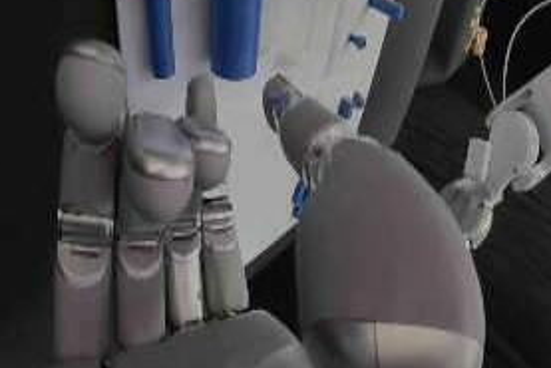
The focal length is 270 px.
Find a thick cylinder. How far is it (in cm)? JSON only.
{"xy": [237, 14], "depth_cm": 14.5}
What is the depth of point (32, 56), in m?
0.109
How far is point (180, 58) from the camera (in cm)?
16.6
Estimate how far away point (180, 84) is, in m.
0.175
